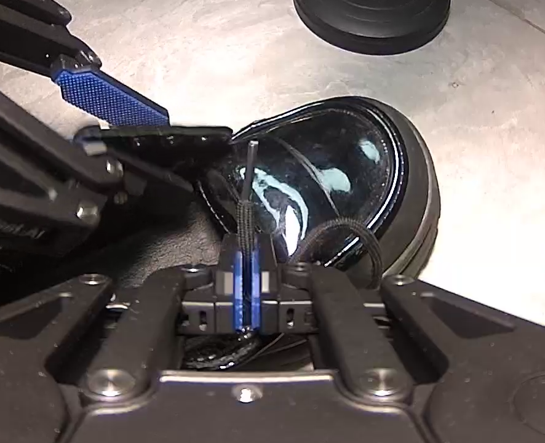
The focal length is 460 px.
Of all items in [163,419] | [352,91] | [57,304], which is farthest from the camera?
[352,91]

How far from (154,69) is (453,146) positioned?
0.555 feet

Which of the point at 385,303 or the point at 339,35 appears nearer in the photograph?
the point at 385,303

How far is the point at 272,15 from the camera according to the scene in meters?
0.252

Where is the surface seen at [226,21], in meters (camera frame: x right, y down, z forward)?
(-0.027, -0.118, 0.254)

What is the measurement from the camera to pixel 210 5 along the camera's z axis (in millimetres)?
260

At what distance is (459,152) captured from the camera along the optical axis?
21.2 centimetres

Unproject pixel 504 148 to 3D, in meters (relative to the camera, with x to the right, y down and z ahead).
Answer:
(0.117, -0.033, 0.210)

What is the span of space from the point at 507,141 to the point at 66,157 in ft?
0.660

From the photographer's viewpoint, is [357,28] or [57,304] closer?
[57,304]

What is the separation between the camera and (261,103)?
23.2cm

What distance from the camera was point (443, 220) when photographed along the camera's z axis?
202 millimetres

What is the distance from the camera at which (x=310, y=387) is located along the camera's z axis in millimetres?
62

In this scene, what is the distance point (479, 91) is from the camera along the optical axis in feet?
0.728

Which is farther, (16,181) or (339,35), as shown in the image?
(339,35)

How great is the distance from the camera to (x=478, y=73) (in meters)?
0.225

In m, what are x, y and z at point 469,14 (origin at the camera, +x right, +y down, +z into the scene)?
(0.122, -0.120, 0.240)

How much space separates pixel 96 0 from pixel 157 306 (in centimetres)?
27.4

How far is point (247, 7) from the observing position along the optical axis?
257 mm

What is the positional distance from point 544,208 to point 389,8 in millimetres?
138

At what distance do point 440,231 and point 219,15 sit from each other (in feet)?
0.584

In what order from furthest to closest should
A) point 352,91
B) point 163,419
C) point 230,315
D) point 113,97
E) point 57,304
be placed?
point 352,91, point 113,97, point 230,315, point 57,304, point 163,419

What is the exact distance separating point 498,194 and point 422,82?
0.072 meters
